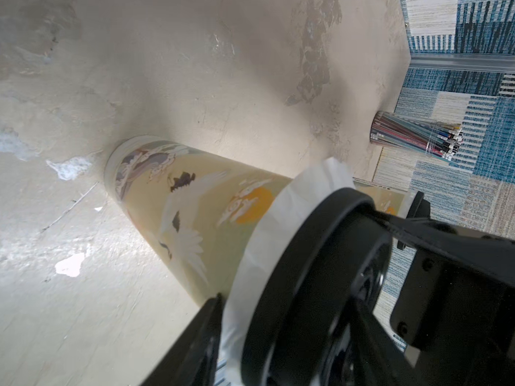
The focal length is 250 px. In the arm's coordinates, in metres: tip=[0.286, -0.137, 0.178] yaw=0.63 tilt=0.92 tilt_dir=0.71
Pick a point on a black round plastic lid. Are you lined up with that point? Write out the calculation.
Black round plastic lid: at (288, 282)
Going straight down, the gripper lands at: (113, 189)
Offset right in the picture ≈ -0.009 m (measured parallel to the ground, though from here the point appears right of the landing spot)
Offset up in the picture ≈ 0.026 m (measured parallel to the ground, though from here the point appears below the landing spot)
Picture right, in the arm's axes = (cos(yaw), sin(yaw)) = (cos(0.63), sin(0.63)) = (0.808, 0.589)
Picture up, in the arm's axes = (-sin(yaw), cos(yaw)) = (-0.589, 0.808)
Move = offset right × picture right + offset up × picture up = -0.009 × (0.808, 0.589) + 0.026 × (-0.589, 0.808) = (-0.023, 0.016) m
Target = tip + move = (0.286, -0.137) + (-0.023, 0.016) = (0.263, -0.121) m
Length of the move = √((-0.023)² + 0.016²) = 0.028 m
Lined up (within 0.02 m)? 0.028 ≥ 0.02, so no
